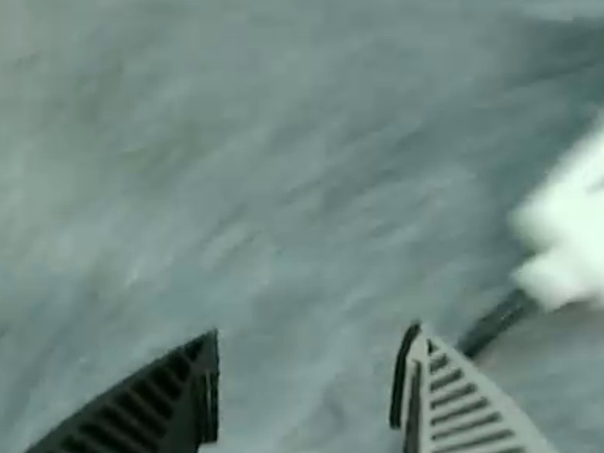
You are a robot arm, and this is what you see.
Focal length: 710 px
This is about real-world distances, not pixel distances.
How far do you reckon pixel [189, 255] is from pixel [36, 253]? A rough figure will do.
4 centimetres.
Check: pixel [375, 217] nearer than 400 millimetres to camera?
Yes.
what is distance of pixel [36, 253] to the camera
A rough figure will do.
19 centimetres.
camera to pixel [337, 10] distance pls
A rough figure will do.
17 centimetres.
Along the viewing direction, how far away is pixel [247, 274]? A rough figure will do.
18 centimetres.
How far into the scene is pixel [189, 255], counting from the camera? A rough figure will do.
18 centimetres.
